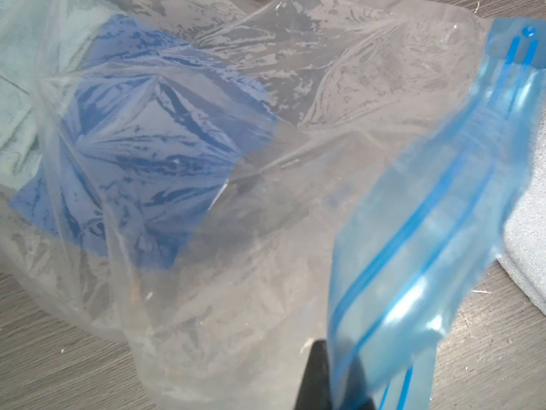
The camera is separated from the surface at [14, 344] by 29.1 cm.
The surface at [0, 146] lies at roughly 27.6 cm from the camera.
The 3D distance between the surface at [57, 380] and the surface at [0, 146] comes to 17.3 cm.
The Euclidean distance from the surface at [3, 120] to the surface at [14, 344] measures 16.0 cm.
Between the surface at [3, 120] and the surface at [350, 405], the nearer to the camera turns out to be the surface at [350, 405].
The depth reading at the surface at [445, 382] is 26.1 cm.
